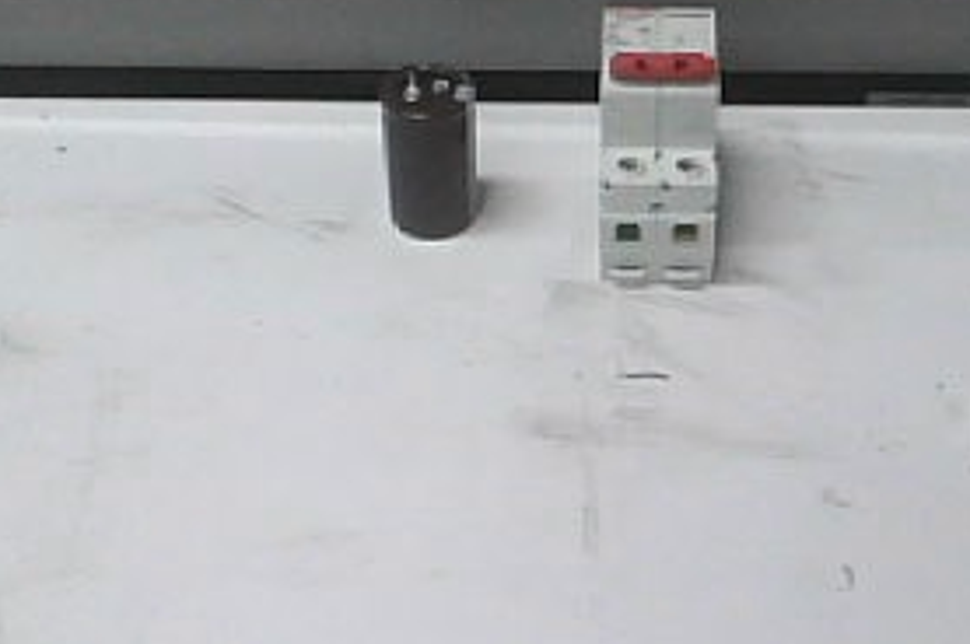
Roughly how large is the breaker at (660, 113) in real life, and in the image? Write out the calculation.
Real span ≈ 8.6 cm
Endpoints: (660, 8), (660, 281)
Span in the image = 281 − 8 = 273 px
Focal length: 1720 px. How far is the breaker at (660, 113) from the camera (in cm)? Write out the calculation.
Depth = focal length × real span / span in the image = 1720 × 8.6 / 273 = 54.2 cm
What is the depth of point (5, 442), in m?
0.504
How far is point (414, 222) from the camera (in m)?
0.566
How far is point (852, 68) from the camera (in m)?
0.611
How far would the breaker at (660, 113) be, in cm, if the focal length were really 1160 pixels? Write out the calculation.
Depth = focal length × real span / span in the image = 1160 × 8.6 / 273 = 36.5 cm
